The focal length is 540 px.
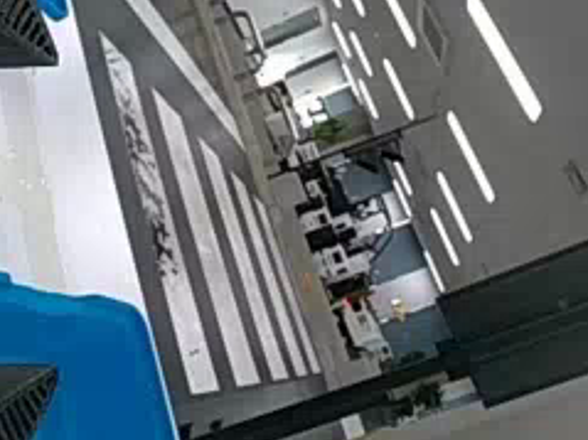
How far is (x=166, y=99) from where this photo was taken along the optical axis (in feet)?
13.219

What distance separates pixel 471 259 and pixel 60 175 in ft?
28.440

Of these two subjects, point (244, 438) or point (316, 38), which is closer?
point (244, 438)

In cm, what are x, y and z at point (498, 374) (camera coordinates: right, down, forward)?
(57.0, 43.7, 155.8)

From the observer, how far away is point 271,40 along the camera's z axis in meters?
7.952

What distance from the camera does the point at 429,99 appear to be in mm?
7253

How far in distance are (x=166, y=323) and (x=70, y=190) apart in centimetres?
210.5

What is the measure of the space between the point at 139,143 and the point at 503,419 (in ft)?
7.627

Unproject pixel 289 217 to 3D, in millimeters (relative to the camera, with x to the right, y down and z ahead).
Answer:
(-98, -41, 7972)

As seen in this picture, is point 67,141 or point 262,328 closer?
point 67,141

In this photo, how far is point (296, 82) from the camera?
315.66 inches

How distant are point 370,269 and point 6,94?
29.521 feet

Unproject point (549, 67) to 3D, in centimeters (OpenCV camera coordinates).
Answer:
(181.7, -109.6, 394.3)

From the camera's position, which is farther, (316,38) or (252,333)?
(316,38)

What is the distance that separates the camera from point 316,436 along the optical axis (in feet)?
15.720

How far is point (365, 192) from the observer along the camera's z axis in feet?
28.642

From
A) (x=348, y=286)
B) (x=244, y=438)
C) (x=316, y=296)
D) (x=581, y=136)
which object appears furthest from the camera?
(x=348, y=286)

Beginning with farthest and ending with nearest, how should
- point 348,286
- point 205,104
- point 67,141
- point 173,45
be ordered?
point 348,286, point 205,104, point 173,45, point 67,141

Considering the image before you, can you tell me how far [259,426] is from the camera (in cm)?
158.5

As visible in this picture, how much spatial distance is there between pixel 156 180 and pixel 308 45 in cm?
545.3

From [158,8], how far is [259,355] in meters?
3.325

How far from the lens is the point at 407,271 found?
30.452 ft

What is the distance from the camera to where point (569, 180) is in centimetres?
433.4
